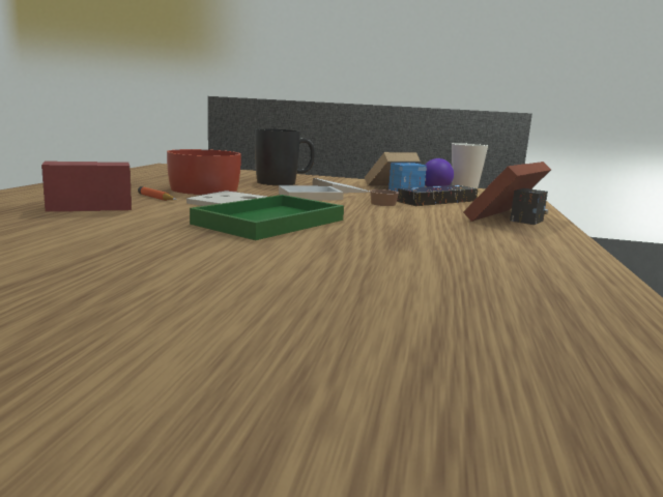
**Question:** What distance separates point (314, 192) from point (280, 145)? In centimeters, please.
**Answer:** 17.4

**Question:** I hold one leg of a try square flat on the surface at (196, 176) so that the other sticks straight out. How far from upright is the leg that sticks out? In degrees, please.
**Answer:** 85

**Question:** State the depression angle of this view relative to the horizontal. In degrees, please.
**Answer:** 15

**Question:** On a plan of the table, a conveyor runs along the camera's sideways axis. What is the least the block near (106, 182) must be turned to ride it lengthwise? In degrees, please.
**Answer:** 22

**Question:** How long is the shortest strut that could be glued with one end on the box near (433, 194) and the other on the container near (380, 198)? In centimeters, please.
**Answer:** 1.5

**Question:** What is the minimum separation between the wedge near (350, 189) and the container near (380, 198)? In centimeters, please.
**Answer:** 9.7

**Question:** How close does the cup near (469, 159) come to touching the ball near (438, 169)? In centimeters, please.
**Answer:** 1.4

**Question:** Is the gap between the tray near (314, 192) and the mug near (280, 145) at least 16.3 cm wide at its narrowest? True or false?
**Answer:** false

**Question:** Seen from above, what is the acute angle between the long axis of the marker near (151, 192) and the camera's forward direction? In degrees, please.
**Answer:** 49

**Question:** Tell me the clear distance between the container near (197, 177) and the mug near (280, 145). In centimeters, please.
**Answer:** 7.0

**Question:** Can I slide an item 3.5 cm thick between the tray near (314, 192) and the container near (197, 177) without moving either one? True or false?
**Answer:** true

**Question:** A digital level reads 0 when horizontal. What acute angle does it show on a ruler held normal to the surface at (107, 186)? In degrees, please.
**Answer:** 0

